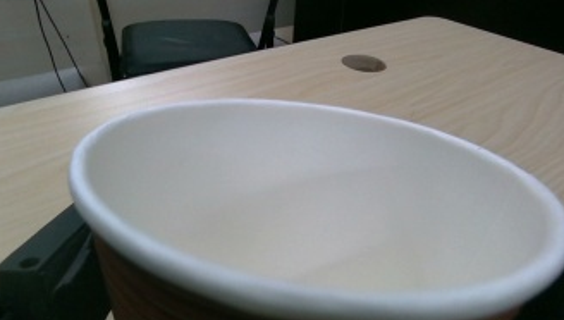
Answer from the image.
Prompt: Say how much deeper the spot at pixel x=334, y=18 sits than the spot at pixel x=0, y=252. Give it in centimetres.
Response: 126.5

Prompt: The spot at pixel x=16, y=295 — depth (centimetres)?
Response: 5.8

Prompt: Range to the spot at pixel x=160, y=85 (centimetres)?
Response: 34.8

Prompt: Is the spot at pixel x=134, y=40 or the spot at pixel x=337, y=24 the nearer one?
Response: spot at pixel x=134, y=40

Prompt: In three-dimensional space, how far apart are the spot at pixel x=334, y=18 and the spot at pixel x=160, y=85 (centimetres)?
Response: 123.0

